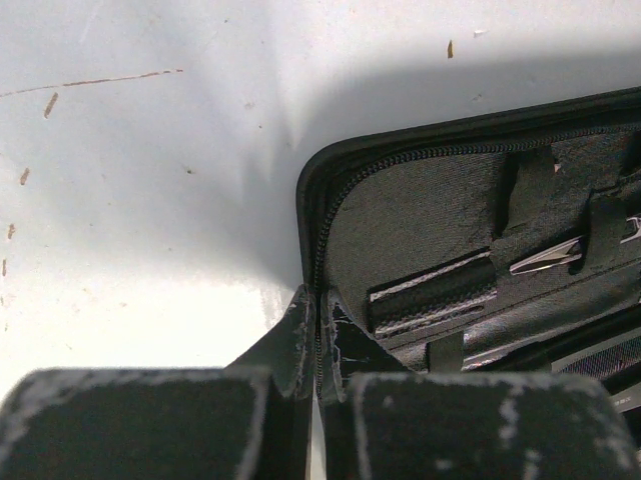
**What's the difference between how far the spot at <442, 279> is and how far the spot at <353, 202> is from the camera (cm)? No need to be exact. Number only.**
3

**What depth would a depth sensor at the camera report for the spot at <460, 298> (cm)? No need to be exact. Number only.**
17

**From this vantage point, how far off is the spot at <516, 68> (cm)? No need to be exact. Number only.**
14

